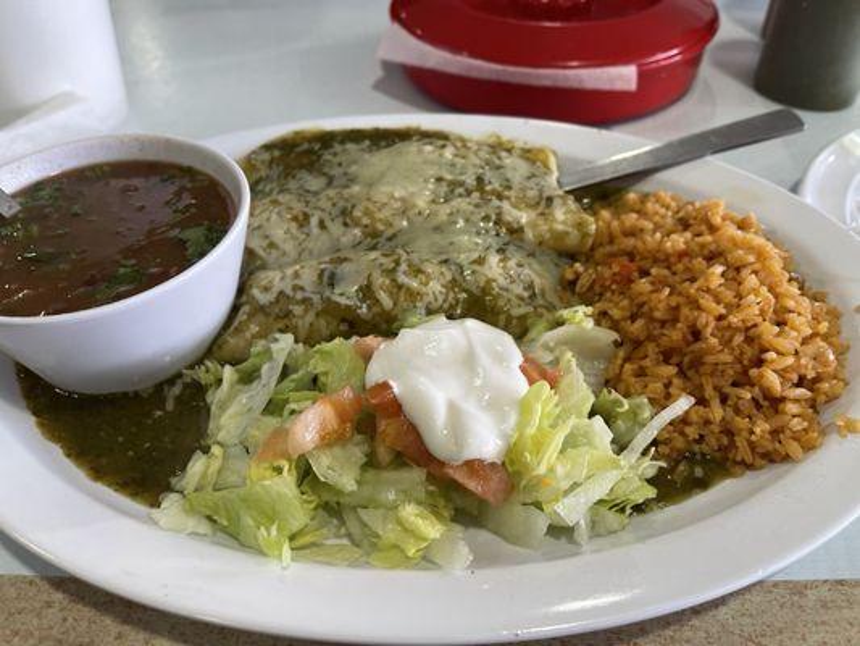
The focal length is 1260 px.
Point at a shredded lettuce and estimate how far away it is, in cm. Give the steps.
Location: (399, 501)
Opposite edges: (171, 482), (689, 404)
Size in the image = √((689 − 171)² + (482 − 404)²) = 524 px
Real size ≈ 14.0 cm
Depth = focal length × real size ÷ size in the image = 1260 × 14.0 ÷ 524 = 33.7 cm
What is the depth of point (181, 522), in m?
0.33
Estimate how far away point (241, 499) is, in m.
0.33
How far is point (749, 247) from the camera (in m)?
0.38
